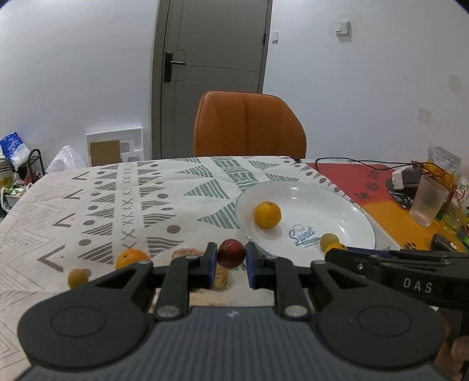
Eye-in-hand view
Taking error as where the robot ended minus where it should be, in image x increasing rightward: if it should be at the small yellow fruit at (267, 214) but ended at the yellowish fruit at (78, 275), is the error negative or positive? Format: JSON
=> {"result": "negative"}
In a coordinate system for this image where y increases upward, would the yellowish fruit at (78, 275) get a lower y value than the small yellow fruit at (267, 214)? Format: JSON
=> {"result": "yes"}
If this image were shown on a transparent display and viewed from its front, is the small dark red fruit at (232, 253) to the right or left of the yellowish fruit at (78, 275)? Format: JSON
=> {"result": "right"}
Leaving out the nearer of the small yellow fruit at (267, 214) and the yellowish fruit at (78, 275) to the camera, is the yellowish fruit at (78, 275) the one left? Format: JSON
=> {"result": "no"}
Turn the image upside down: which of the small yellow fruit at (267, 214) or the yellowish fruit at (78, 275) would now appear higher? Format: JSON
=> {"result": "the yellowish fruit"}
